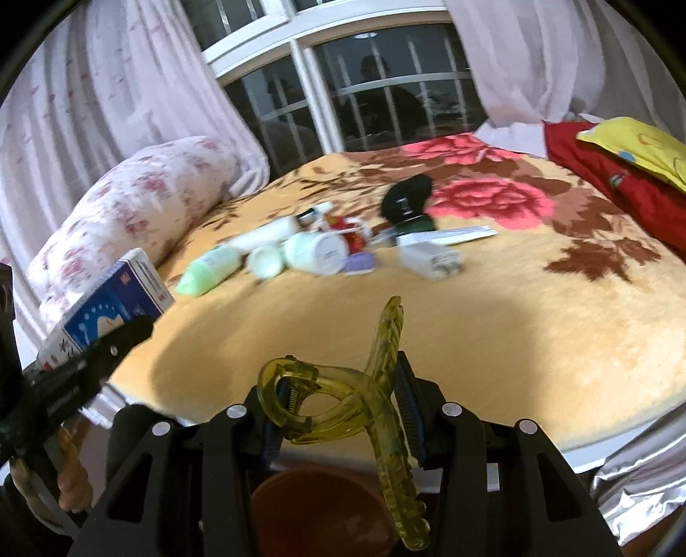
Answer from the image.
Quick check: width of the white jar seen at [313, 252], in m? 0.044 metres.
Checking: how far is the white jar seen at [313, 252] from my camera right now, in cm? 26.5 centimetres.
